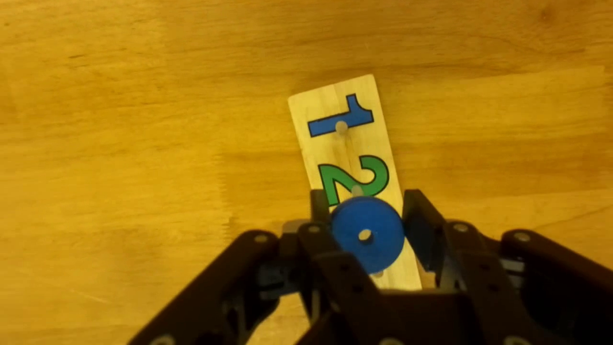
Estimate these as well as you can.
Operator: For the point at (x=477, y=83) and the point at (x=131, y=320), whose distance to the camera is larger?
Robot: The farther one is the point at (x=131, y=320).
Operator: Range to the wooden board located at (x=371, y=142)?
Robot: Depth: 22.8 cm.
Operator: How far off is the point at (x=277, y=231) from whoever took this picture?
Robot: Maybe 24.7 cm.
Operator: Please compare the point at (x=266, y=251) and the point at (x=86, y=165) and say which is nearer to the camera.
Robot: Closer: the point at (x=266, y=251)
